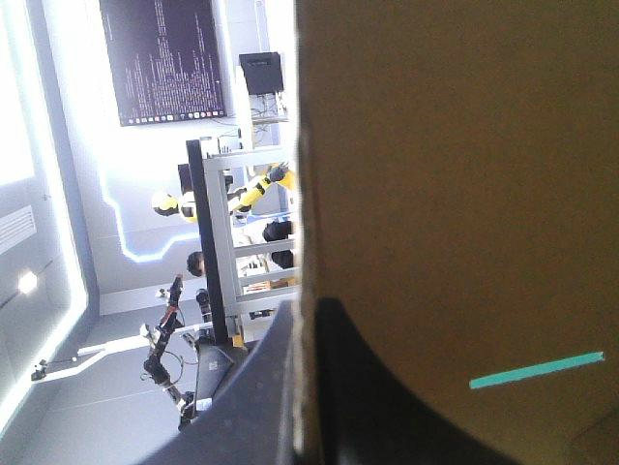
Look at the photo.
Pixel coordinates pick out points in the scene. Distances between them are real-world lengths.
how far away is the spot at (106, 40) from the spot at (55, 300) ~7.9 ft
Find the depth of the spot at (21, 360). ~12.5 ft
Estimate how far from the lens the spot at (50, 343) is. ~13.8 ft
